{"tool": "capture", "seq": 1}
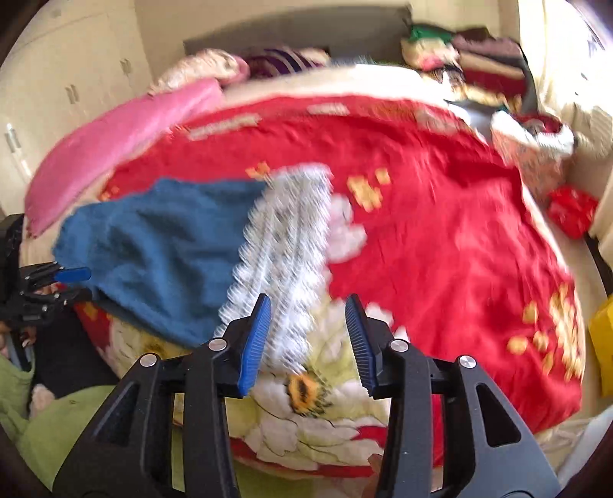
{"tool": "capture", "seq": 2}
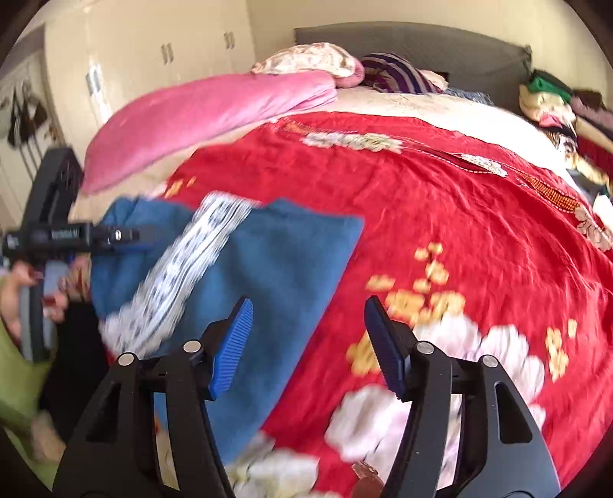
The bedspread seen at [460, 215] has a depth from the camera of 24.5 centimeters.
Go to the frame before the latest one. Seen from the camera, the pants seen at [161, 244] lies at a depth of 23.6 centimeters.
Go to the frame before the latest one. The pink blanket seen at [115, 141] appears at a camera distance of 60.4 centimeters.
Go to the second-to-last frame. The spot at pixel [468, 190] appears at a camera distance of 23.6 centimeters.
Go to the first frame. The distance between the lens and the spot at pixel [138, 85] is 179.6 centimeters.
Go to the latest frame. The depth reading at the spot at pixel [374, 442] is 10.2 centimeters.
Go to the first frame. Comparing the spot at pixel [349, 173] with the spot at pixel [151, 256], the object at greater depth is the spot at pixel [349, 173].
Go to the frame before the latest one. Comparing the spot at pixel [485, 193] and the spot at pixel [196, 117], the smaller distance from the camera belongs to the spot at pixel [485, 193].
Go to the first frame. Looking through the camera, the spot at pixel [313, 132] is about 40.8 centimeters away.
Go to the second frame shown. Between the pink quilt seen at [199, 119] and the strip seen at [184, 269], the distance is 64.0 centimeters.
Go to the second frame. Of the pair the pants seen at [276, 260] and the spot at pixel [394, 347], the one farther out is the pants seen at [276, 260].
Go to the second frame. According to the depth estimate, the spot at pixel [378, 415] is 11.5 centimeters from the camera.
